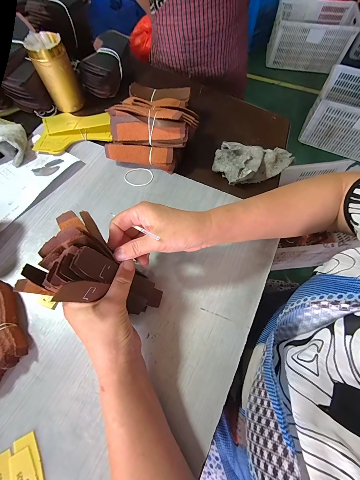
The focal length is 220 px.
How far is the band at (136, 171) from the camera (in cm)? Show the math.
Endpoints: (123, 177), (153, 177)
Actual size ≈ 5.9 cm
Size in the image = 153 − 123 = 30 px
Distance = focal length × actual size / size in the image = 220 × 5.9 / 30 = 43.3 cm
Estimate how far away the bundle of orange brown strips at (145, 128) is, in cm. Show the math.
Endpoints: (110, 123), (198, 123)
Actual size ≈ 17.7 cm
Size in the image = 198 − 110 = 88 px
Distance = focal length × actual size / size in the image = 220 × 17.7 / 88 = 44.2 cm
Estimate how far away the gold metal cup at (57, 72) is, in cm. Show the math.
Endpoints: (38, 32), (75, 112)
Actual size ≈ 19.1 cm
Size in the image = √((75 − 38)² + (112 − 32)²) = 88 px
Distance = focal length × actual size / size in the image = 220 × 19.1 / 88 = 47.8 cm
